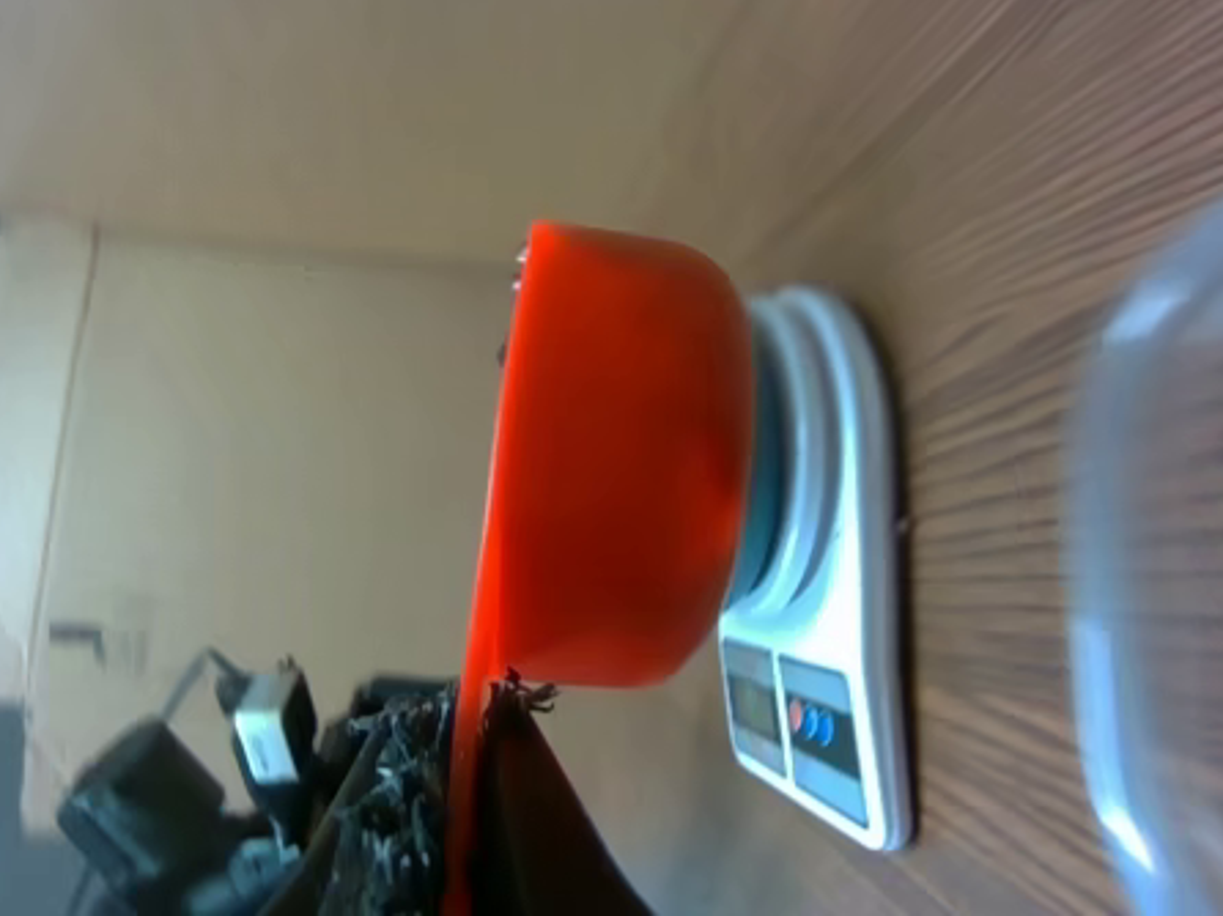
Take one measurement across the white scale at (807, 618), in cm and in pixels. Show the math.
True size ≈ 21.4 cm
Edge pixels: (795, 289), (819, 815)
Size in the image = sqrt((819 - 795)^2 + (815 - 289)^2) = 527 px
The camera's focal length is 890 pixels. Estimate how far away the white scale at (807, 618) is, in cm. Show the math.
Depth = focal length * true size / size in the image = 890 * 21.4 / 527 = 36.1 cm
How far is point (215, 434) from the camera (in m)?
1.203
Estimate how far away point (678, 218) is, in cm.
68.0
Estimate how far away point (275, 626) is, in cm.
120.1
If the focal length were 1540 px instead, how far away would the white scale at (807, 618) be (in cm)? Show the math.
Depth = focal length * true size / size in the image = 1540 * 21.4 / 527 = 62.5 cm
